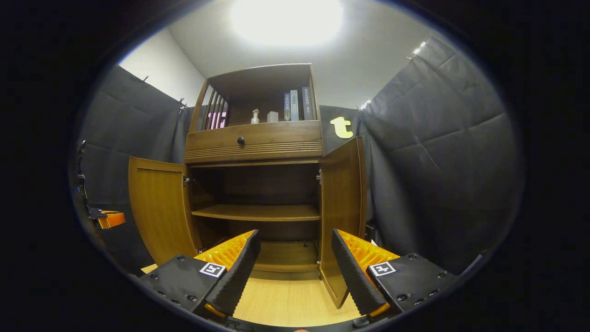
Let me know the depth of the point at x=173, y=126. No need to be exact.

1.01 meters

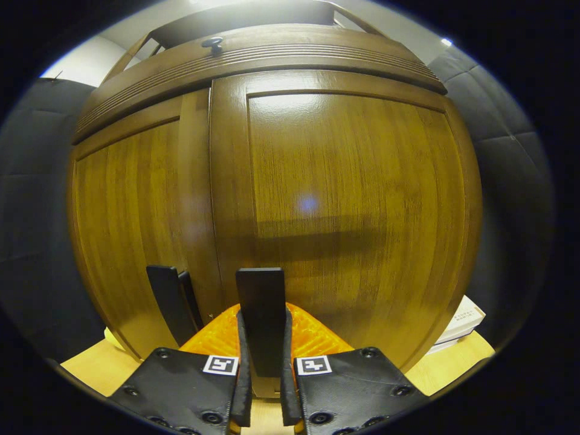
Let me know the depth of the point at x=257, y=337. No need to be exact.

0.10 meters

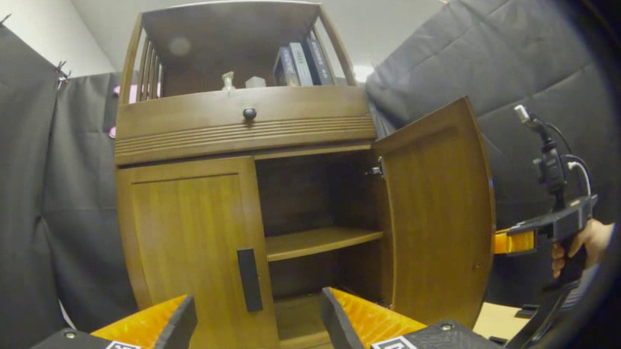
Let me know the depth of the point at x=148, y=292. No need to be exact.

0.35 meters

